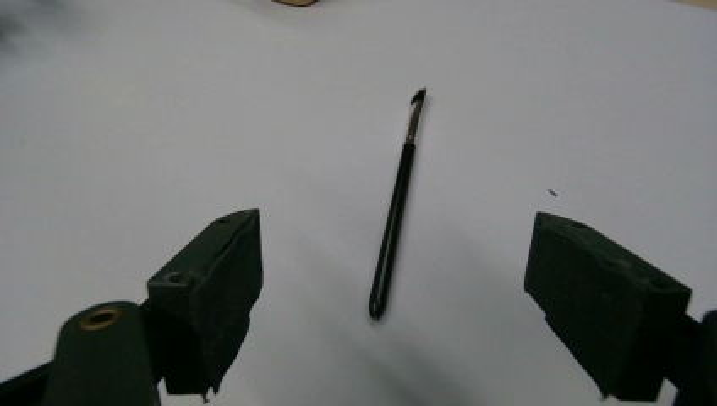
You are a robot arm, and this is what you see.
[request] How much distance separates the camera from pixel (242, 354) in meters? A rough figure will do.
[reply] Roughly 0.15 metres
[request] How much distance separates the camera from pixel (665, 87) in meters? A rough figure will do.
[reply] Roughly 0.23 metres
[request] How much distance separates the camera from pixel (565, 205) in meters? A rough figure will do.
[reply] Roughly 0.18 metres
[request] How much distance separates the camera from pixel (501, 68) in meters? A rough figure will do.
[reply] Roughly 0.25 metres
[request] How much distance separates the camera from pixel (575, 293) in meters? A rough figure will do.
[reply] Roughly 0.08 metres
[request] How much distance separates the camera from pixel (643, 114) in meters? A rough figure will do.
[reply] Roughly 0.22 metres
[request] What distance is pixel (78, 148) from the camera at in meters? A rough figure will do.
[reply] Roughly 0.23 metres
